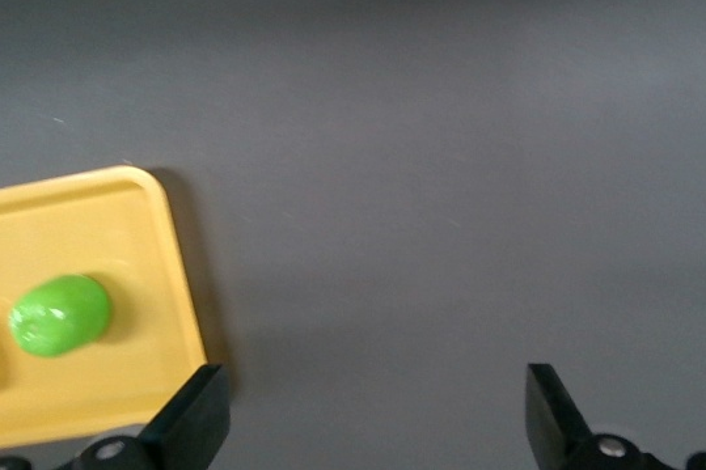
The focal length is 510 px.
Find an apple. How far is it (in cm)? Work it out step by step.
Pixel: (59, 314)
Opposite edges: (47, 282), (74, 349)
Apparent span = sqrt((74 - 47)^2 + (349 - 282)^2) = 72 px
Physical span: about 7.0 cm
Distance = focal length * physical span / apparent span = 510 * 7.0 / 72 = 49.6 cm
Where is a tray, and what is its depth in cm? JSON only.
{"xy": [174, 280], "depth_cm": 49.3}
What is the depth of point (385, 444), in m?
0.533
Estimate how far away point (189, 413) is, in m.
0.126
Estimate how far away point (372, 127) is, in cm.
49.1
